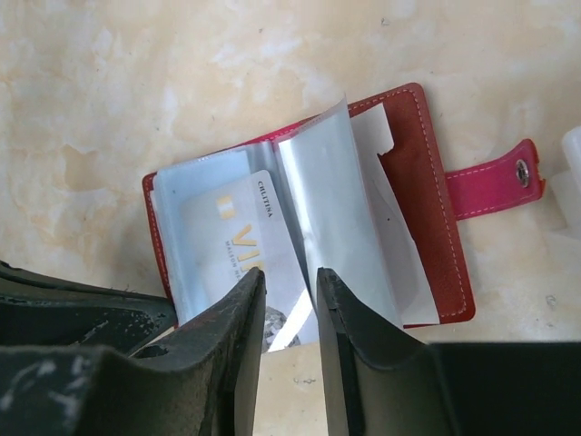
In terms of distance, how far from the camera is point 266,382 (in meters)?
0.21

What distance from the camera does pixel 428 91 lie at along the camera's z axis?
172 millimetres

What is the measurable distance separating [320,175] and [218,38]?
101 mm

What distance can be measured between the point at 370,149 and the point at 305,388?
123 millimetres

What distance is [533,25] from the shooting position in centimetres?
15.6

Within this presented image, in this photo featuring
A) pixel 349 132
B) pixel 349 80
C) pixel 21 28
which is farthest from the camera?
pixel 21 28

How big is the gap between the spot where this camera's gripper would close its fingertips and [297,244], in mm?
38

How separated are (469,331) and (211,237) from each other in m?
0.13

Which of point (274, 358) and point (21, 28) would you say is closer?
point (274, 358)

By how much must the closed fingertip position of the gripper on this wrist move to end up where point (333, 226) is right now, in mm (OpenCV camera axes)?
(18, -18, 24)

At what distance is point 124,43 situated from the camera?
0.24 m

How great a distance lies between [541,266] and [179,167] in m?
0.17

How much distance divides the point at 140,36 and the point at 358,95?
0.454 feet

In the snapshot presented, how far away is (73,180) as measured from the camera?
256mm

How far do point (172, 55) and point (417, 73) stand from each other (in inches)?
5.35

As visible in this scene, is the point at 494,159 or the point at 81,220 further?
the point at 81,220

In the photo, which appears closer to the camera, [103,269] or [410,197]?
[410,197]

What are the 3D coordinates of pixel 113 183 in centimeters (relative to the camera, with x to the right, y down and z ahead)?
(-10.9, -2.1, 24.3)

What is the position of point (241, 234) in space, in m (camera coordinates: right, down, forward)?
(-0.024, 0.008, 0.195)

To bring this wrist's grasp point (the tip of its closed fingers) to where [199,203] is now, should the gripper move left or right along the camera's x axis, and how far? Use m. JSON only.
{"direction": "left", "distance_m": 0.047}

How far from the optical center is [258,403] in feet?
0.69

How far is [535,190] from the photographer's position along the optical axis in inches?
6.10

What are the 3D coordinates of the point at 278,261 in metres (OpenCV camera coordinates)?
(-0.006, 0.021, 0.189)

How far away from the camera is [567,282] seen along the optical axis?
0.15m

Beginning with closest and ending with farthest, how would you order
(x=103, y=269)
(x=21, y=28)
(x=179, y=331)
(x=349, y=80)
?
(x=179, y=331) < (x=349, y=80) < (x=103, y=269) < (x=21, y=28)

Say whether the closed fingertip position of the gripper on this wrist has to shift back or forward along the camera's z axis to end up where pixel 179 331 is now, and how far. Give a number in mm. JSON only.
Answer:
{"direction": "back", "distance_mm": 61}

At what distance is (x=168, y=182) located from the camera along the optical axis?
0.21 meters
